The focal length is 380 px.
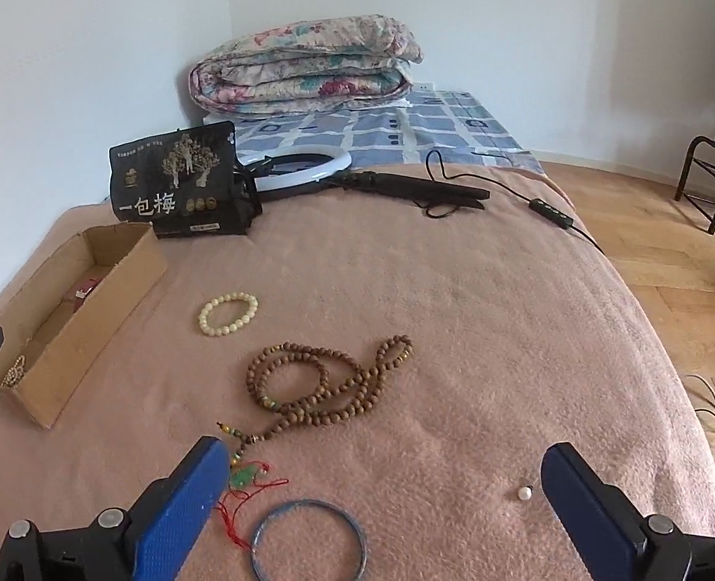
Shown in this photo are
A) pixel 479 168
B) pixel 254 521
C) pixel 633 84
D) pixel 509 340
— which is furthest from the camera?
pixel 633 84

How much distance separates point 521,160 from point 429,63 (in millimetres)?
997

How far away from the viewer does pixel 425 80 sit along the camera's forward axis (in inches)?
56.82

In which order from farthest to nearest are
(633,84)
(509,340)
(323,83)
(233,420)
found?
(633,84) > (323,83) > (509,340) > (233,420)

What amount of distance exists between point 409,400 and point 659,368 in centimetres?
24.3

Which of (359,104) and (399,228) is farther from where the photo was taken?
(359,104)

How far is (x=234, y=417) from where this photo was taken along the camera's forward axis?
263 millimetres

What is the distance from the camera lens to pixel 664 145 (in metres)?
1.364

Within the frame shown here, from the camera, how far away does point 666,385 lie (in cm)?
24.7

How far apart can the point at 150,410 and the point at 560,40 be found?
185.5 cm

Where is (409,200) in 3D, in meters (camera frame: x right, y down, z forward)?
(0.072, -0.128, 0.524)

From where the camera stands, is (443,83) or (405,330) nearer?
(405,330)

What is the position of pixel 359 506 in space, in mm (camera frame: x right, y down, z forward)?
(0, 132, 206)

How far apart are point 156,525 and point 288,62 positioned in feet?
4.109

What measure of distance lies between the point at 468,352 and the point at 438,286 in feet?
0.293

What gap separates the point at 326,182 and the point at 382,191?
0.297 ft

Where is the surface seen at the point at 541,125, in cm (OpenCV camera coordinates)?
(83.0, -79.0, 149.1)

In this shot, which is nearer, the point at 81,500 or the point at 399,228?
the point at 81,500

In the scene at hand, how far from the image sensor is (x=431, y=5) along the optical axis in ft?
4.010

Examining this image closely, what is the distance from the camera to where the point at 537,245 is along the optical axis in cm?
41.5

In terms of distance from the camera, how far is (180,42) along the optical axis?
3.248 feet

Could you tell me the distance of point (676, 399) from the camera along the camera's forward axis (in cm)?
23.4

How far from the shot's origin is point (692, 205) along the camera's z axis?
1.298 meters
